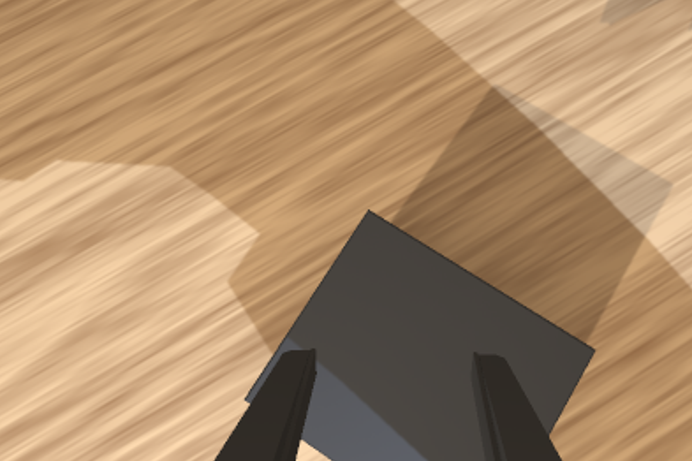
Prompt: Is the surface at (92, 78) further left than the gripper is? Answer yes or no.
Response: Yes

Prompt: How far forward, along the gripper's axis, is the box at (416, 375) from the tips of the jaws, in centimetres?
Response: Approx. 4 centimetres

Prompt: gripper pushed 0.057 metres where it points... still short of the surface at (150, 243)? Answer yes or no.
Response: Yes

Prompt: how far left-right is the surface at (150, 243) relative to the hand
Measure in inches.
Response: Left 4 inches

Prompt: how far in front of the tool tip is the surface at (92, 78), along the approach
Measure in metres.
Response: Approx. 0.15 metres

